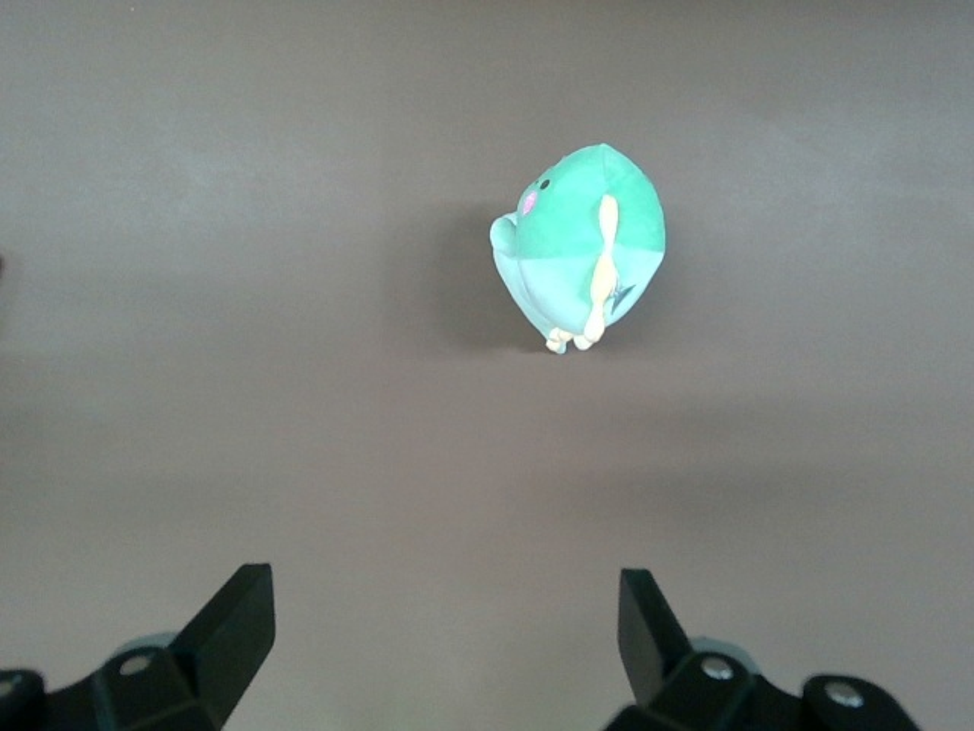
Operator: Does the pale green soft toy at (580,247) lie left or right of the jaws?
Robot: Right, I think.
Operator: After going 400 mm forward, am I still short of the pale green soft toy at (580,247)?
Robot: no
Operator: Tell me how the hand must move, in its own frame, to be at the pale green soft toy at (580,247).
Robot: Go 71 mm right, 112 mm up and 232 mm forward.
